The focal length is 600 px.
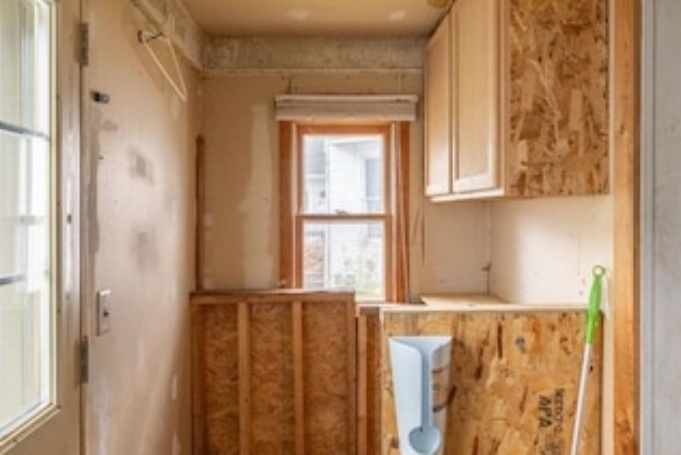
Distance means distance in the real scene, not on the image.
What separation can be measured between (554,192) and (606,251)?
0.24 m

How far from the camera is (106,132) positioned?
178cm

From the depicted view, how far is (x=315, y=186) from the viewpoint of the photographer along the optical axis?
10.9 ft

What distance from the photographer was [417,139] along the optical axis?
3.22 metres

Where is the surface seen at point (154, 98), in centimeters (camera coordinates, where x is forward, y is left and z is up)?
(228, 71, 50)

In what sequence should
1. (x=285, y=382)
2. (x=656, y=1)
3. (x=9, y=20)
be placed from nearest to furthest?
1. (x=9, y=20)
2. (x=656, y=1)
3. (x=285, y=382)

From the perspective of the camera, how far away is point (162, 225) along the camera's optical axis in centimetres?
247

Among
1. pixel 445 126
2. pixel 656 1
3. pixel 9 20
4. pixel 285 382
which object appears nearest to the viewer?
pixel 9 20

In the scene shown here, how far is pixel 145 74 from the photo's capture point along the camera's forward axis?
215cm

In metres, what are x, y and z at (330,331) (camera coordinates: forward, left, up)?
(3.09, 0.05, -0.53)

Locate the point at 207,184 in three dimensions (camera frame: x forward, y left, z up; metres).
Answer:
(3.20, 0.71, 0.23)

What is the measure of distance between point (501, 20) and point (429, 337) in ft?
3.34

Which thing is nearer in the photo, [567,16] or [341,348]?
[567,16]

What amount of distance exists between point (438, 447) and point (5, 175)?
1433 millimetres

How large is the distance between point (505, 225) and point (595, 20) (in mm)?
1311

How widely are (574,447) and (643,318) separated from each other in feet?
1.55

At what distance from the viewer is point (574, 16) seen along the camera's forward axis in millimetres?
1818

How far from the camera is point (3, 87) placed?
1274mm

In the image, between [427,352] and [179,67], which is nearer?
[427,352]

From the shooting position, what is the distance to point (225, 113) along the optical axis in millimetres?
3184

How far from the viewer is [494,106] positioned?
6.17 feet

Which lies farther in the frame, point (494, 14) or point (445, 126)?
point (445, 126)

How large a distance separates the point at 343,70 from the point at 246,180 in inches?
30.8
